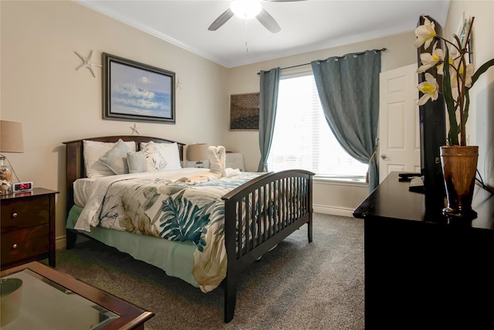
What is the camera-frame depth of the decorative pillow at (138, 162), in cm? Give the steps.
Edges: (137, 151), (137, 173)
Real size across the line of sight ≈ 23.9 cm
Size in pixels = 173 - 151 = 22 px
Focal length ≈ 260 px
Depth = focal length · real size / size in pixels = 260 · 23.9 / 22 = 282.5 cm
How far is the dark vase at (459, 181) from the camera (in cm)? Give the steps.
Edges: (459, 145), (459, 216)
Real size across the line of sight ≈ 20.5 cm
Size in pixels = 216 - 145 = 71 px
Depth = focal length · real size / size in pixels = 260 · 20.5 / 71 = 75.1 cm
